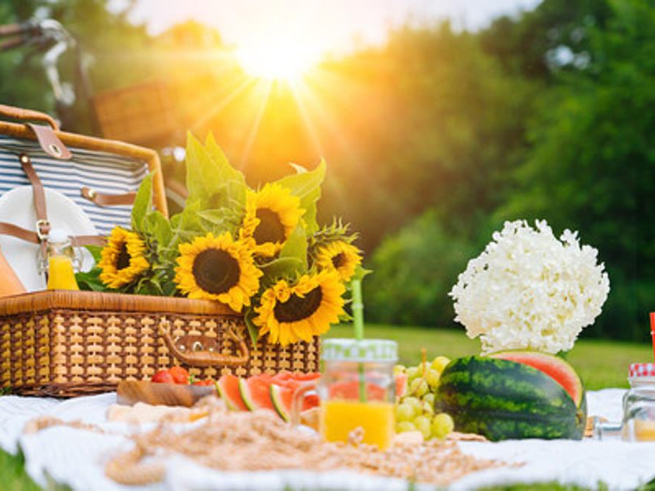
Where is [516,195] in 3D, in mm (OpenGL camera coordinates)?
(4247, 1117, -18436)

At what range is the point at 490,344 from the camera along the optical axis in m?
2.90

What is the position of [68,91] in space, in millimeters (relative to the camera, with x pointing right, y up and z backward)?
(-5189, 3092, -16440)

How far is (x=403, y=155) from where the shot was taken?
2066 cm

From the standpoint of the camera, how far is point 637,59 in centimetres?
1725

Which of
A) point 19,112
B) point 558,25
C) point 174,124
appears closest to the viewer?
point 19,112

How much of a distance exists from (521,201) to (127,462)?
1704cm

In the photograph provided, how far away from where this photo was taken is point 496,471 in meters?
1.70

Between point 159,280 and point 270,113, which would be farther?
point 270,113

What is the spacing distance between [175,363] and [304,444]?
48.6 inches

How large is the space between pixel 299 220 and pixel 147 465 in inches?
61.9

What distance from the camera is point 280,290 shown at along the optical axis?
2873 millimetres

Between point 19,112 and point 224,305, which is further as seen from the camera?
point 19,112

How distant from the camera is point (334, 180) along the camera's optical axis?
63.7 feet

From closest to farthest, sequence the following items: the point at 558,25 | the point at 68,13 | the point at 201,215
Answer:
1. the point at 201,215
2. the point at 68,13
3. the point at 558,25

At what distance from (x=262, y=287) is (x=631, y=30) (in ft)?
54.7

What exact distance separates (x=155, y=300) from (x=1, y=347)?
0.56m

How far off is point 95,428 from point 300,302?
1.10m

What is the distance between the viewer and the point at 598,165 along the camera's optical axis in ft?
56.2

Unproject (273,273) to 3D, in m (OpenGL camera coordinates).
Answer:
(-0.19, -0.10, -2.93)

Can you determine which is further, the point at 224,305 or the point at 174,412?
the point at 224,305

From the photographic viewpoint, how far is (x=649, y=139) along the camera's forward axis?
54.3 ft

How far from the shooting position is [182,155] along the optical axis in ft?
17.7
